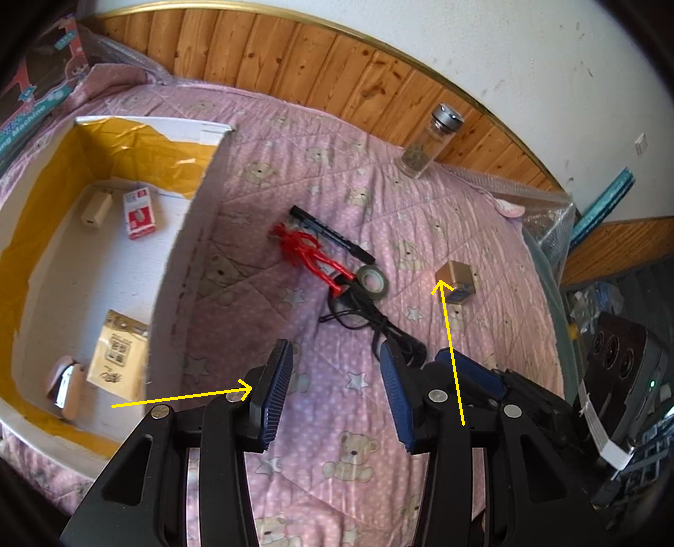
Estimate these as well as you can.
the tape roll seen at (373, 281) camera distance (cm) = 34.9
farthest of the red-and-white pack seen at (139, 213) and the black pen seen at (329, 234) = black pen
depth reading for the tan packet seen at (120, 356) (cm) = 16.4
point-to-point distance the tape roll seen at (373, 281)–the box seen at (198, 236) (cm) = 23.0
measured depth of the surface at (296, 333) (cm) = 27.2
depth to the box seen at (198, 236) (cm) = 19.6
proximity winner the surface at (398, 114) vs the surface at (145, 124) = surface at (145, 124)
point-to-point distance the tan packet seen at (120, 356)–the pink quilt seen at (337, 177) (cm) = 41.3
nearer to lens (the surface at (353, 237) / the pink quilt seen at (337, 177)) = surface at (353, 237)
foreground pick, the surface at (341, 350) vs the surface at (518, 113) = surface at (341, 350)
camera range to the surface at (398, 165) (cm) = 54.2
